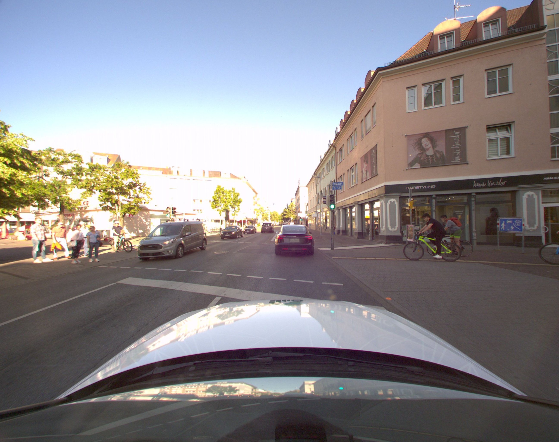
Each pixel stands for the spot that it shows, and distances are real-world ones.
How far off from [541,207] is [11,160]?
82.1 ft

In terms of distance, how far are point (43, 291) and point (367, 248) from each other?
42.0ft

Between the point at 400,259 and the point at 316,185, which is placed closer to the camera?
the point at 400,259

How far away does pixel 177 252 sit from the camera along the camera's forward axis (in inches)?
381

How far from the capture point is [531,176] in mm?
10945

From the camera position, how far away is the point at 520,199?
11.2 m

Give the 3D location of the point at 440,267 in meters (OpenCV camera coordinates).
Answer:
(4.98, 1.48, 6.65)

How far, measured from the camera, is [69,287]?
19.0 feet

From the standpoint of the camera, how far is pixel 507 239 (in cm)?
1164

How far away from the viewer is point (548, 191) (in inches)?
466

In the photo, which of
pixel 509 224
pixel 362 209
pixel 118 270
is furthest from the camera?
pixel 362 209

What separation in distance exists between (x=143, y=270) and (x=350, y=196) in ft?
57.8

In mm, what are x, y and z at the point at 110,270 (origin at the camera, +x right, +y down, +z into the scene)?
(-6638, 1917, 8038)

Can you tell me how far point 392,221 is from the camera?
13275 mm

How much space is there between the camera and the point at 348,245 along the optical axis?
13.5 metres

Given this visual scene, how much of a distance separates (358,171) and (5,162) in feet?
66.2

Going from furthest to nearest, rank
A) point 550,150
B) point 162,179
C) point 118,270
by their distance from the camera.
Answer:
point 162,179, point 550,150, point 118,270

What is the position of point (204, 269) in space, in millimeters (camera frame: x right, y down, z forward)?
(-2683, 1686, 7155)

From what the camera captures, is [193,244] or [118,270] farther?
[193,244]

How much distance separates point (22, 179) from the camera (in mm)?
8274

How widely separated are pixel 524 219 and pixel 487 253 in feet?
16.0

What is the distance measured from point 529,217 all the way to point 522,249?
2344 mm

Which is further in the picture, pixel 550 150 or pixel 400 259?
pixel 550 150
